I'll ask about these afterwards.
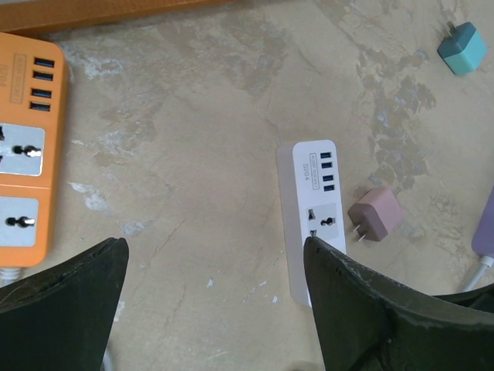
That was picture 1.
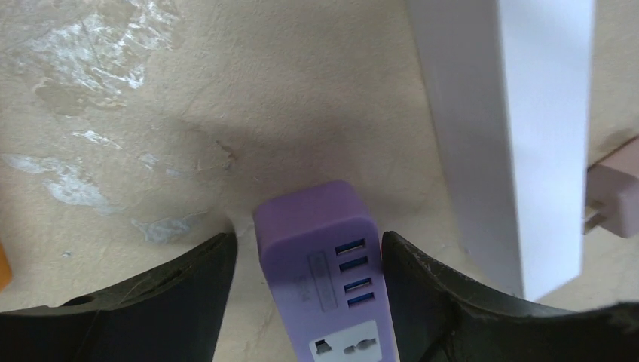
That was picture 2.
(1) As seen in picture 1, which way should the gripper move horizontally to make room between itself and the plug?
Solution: Left.
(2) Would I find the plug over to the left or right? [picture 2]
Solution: Right.
